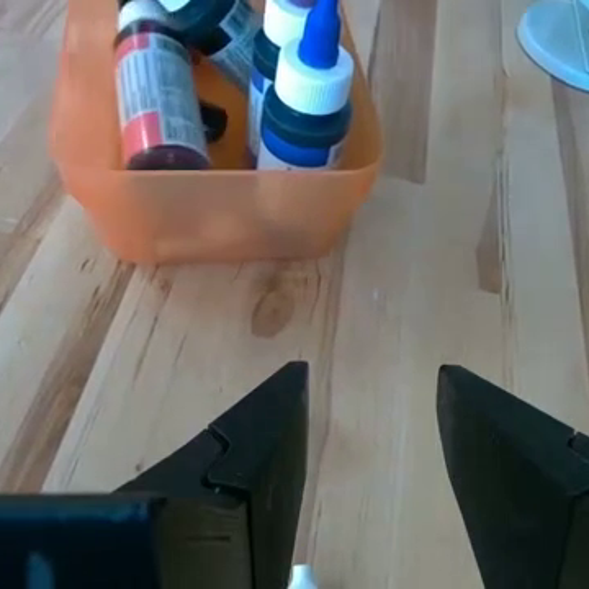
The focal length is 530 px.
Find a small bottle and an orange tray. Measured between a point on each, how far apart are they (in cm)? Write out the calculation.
Small bottle: at (161, 123), depth ≈ 21.4 cm
Orange tray: at (229, 213), depth ≈ 21.3 cm
Offset across the image ≈ 4.6 cm
Depth offset = 21.4 - 21.3 = 0.1 cm
Total distance = √(offset across the image² + depth offset²) = √(4.6² + 0.1²) = 4.6 cm
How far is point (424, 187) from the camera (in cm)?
30.2
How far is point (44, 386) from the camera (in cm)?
20.6
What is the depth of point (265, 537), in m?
0.07
